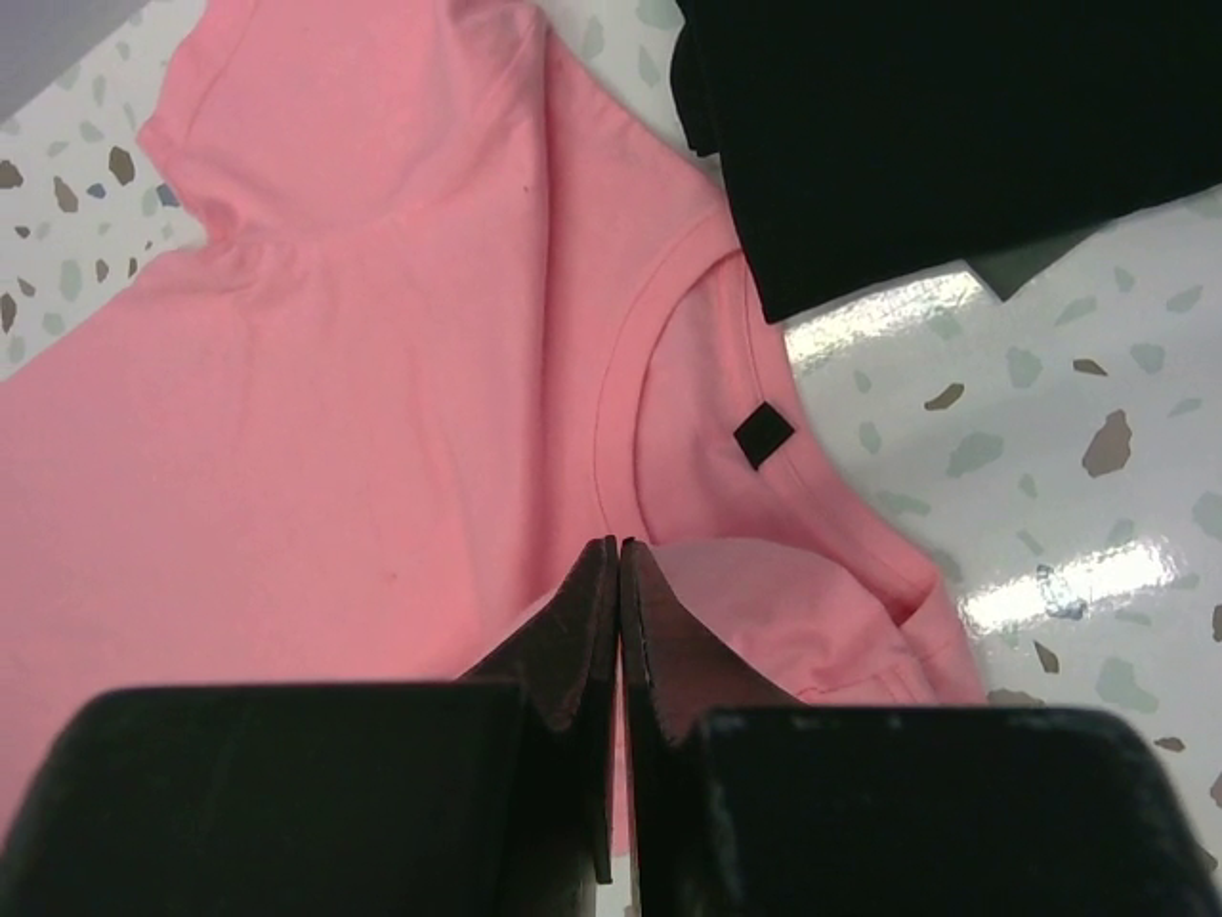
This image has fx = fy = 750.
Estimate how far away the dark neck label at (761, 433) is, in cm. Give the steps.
Physical size ≈ 1.9 cm
Opposite edges: (744, 452), (780, 415)
Apparent size = sqrt((780 - 744)^2 + (452 - 415)^2) = 52 px
Depth = focal length * physical size / apparent size = 750 * 1.9 / 52 = 27.4 cm
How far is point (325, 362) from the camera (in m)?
0.334
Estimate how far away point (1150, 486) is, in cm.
24.5
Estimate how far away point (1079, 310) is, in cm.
24.4
